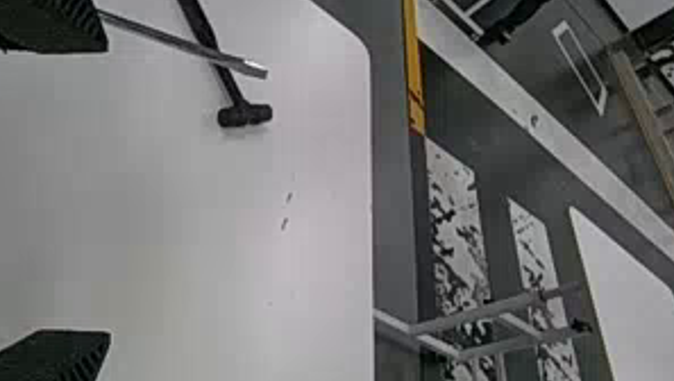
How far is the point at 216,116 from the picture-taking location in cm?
54.6

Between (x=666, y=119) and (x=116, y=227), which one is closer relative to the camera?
(x=116, y=227)

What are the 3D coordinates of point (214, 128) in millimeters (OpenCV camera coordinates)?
(-137, -69, 537)

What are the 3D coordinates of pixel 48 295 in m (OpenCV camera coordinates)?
(-0.216, 0.079, 0.348)

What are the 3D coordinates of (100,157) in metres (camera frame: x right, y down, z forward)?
(-0.213, -0.030, 0.425)

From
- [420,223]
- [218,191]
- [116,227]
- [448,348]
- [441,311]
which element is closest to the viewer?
[116,227]

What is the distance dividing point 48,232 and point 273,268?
22.2 centimetres

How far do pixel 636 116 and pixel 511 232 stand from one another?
530.1 centimetres

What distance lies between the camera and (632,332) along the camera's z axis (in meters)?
1.171

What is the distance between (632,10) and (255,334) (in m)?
9.431

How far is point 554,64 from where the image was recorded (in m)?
5.126

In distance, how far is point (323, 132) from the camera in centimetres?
67.3

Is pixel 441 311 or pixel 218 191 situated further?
pixel 441 311

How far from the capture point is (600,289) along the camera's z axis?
115.2cm

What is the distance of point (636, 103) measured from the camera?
6.995m

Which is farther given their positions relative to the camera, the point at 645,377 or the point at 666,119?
the point at 666,119

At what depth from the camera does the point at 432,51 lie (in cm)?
308.9

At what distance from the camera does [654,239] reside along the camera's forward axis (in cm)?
479.7

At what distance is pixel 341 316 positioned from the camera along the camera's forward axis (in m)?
0.551

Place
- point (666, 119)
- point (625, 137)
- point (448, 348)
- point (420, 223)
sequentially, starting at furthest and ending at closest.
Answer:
point (666, 119), point (625, 137), point (420, 223), point (448, 348)

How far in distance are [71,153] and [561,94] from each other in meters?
5.038

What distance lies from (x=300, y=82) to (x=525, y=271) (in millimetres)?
2297

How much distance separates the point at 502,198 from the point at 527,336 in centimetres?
133.5
